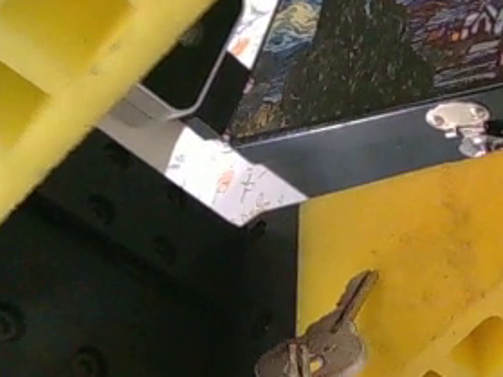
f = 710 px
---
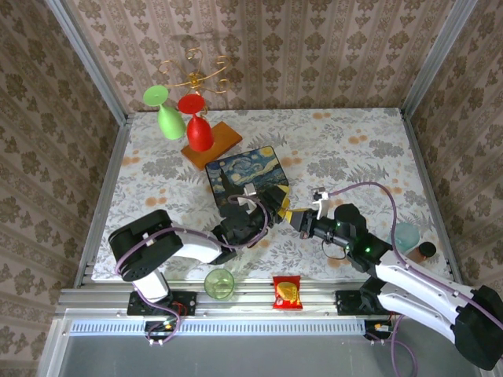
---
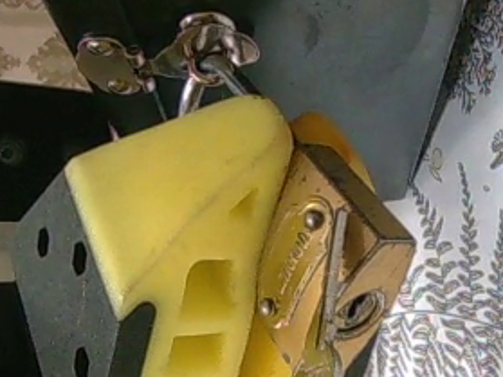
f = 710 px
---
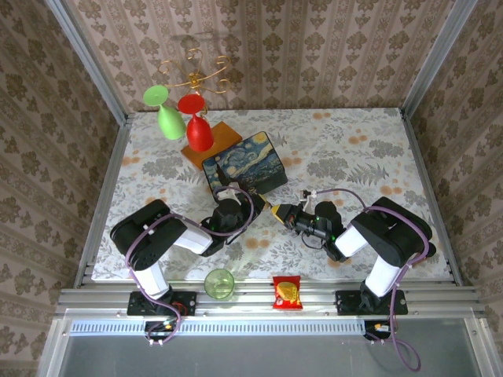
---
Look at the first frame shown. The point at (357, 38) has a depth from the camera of 28.2 cm.
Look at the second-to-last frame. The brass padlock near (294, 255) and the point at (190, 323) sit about 2.1 cm from each other.
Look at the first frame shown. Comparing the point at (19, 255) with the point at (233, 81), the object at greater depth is the point at (233, 81).
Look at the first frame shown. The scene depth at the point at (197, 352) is 14.0 cm.
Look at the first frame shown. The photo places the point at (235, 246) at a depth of 15.9 cm.
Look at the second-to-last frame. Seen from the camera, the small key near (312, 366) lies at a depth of 9.2 cm.
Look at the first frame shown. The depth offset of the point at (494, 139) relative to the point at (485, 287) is 12.9 cm.
